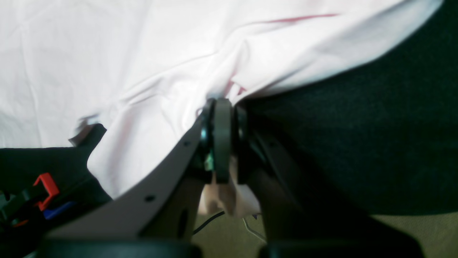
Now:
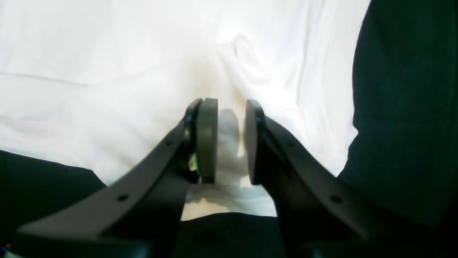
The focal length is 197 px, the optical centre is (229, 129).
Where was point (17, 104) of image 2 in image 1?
out of view
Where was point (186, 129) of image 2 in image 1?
on the gripper
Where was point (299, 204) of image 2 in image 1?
on the gripper
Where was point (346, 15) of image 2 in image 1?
out of view
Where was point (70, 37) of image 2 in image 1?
out of view
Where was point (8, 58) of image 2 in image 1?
out of view
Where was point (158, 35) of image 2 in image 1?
out of view
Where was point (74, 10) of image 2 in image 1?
out of view
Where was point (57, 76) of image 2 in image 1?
out of view
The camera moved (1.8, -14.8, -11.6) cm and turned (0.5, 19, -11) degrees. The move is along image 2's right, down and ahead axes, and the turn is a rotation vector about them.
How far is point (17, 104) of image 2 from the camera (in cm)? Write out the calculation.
Same point in image 1: out of view, so can't triangulate
Depth by eye ≈ 19.4 cm
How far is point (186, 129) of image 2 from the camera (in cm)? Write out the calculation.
Same point in image 1: it moves with the camera, so can't triangulate
Depth by eye ≈ 9.1 cm
